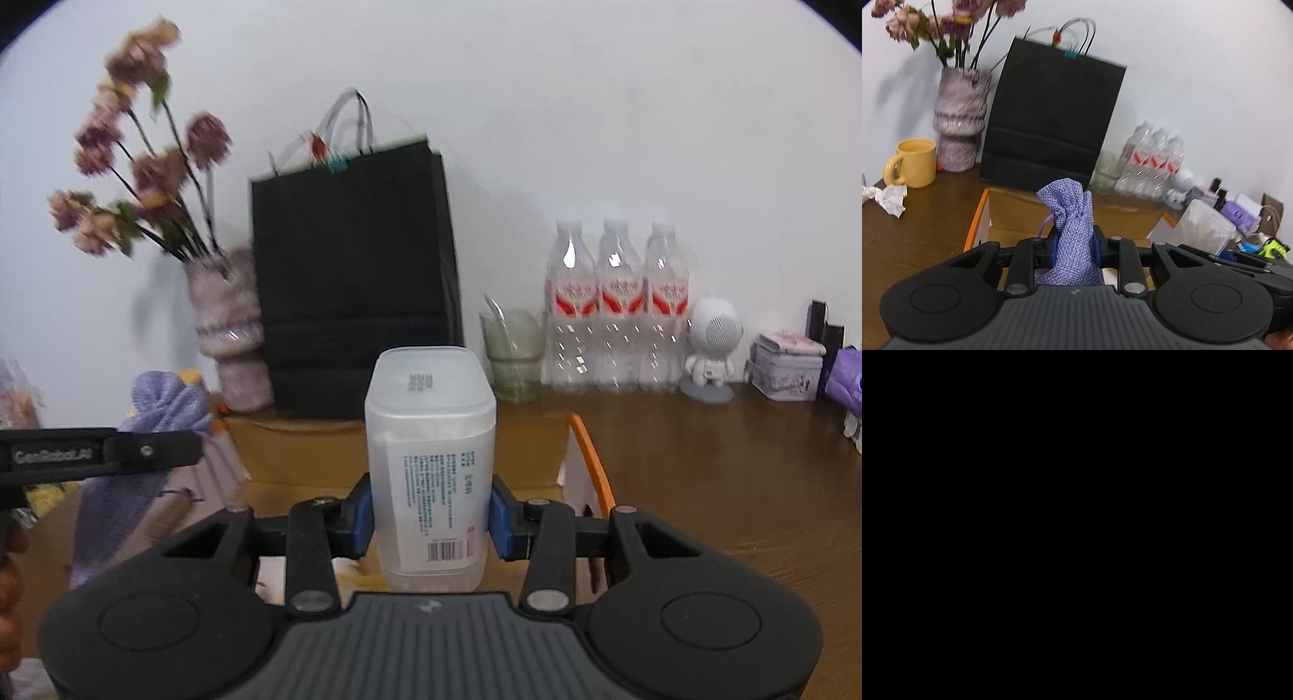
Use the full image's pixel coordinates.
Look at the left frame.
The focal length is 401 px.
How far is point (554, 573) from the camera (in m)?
0.06
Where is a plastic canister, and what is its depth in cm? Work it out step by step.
Pixel: (432, 464)
Edges: (368, 469), (493, 469)
Size in the image = 493 − 368 = 125 px
True size ≈ 3.5 cm
Depth = focal length × true size ÷ size in the image = 401 × 3.5 ÷ 125 = 11.2 cm
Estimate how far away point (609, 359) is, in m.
0.50
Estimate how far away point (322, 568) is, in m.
0.07
